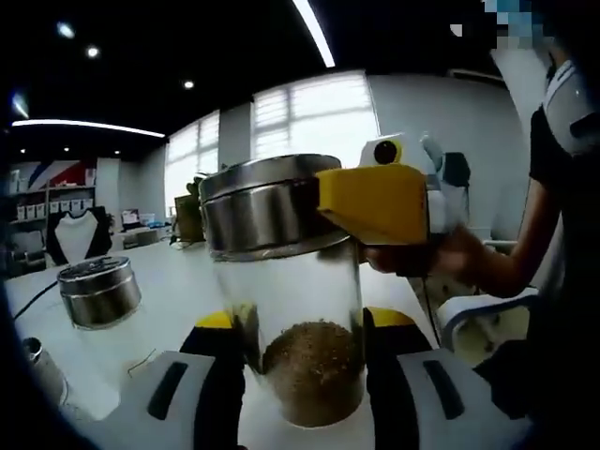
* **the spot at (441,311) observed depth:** 1.0 ft.
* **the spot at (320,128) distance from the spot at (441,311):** 7.9 ft.
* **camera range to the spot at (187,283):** 1.1 ft.
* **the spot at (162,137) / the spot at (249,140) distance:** 8.3 ft.
